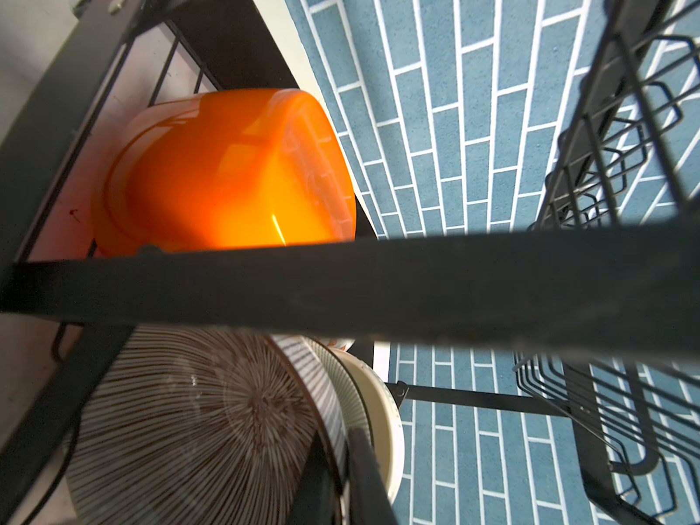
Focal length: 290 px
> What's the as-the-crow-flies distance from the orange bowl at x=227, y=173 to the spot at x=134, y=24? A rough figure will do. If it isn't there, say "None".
The distance is about 47 mm.
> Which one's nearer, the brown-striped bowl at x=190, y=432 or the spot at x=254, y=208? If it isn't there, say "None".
The nearer one is the spot at x=254, y=208.
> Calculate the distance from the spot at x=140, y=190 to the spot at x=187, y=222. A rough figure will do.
About 28 mm, straight-line.
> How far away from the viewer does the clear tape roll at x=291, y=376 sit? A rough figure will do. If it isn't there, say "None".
None
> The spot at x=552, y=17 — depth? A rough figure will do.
Maybe 343 mm.
